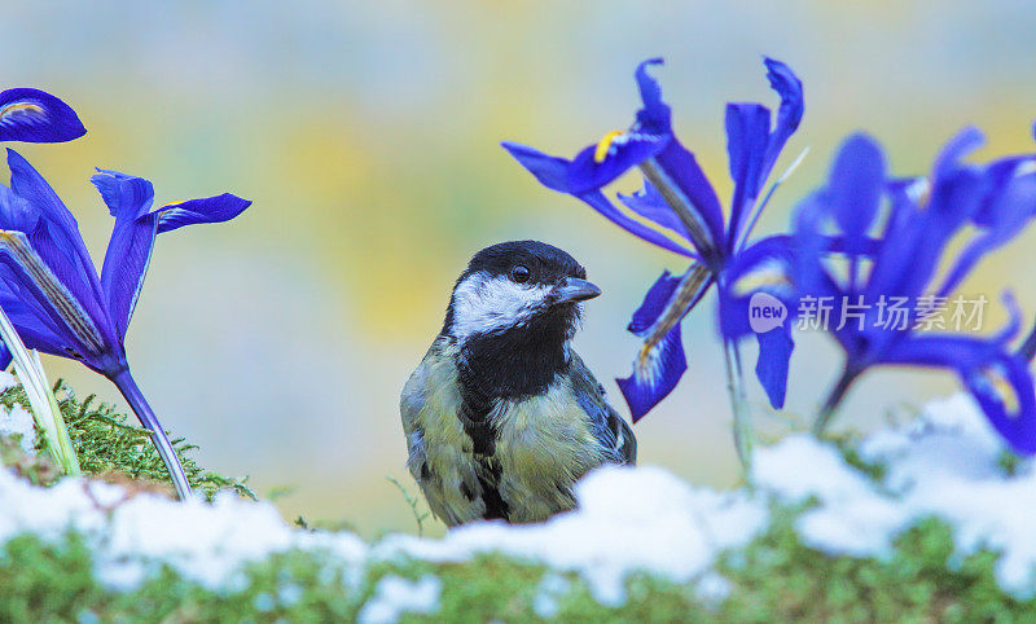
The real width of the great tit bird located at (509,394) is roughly 5.5 centimeters.
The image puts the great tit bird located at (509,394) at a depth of 36.5 centimeters.
